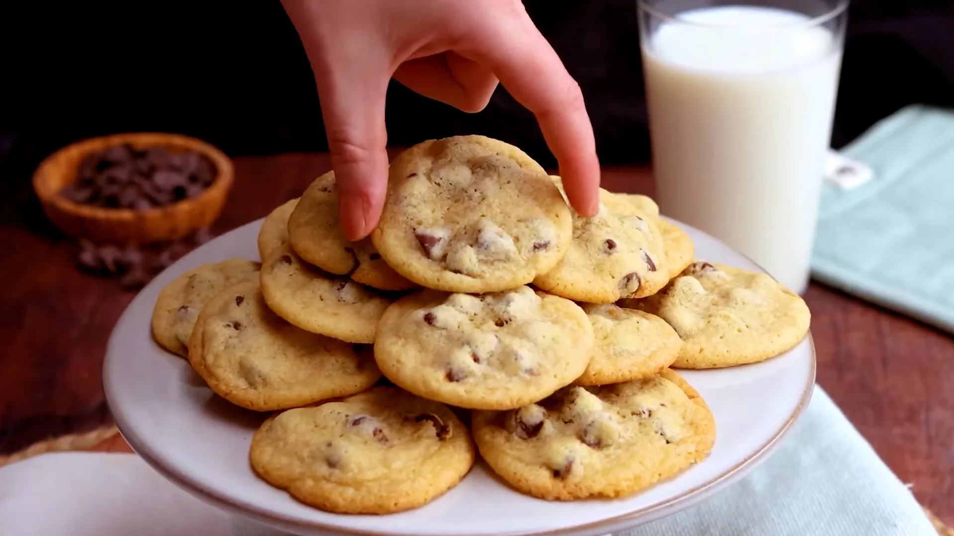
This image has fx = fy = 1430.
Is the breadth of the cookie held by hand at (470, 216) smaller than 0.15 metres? yes
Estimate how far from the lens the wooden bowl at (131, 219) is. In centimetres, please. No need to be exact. roughly 73 centimetres
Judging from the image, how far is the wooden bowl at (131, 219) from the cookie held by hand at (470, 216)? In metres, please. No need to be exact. roughly 0.32 metres
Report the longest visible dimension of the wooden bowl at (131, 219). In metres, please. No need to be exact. roughly 0.10 metres
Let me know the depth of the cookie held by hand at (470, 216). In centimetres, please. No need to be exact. roughly 47 centimetres
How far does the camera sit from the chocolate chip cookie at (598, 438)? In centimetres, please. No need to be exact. roughly 45 centimetres
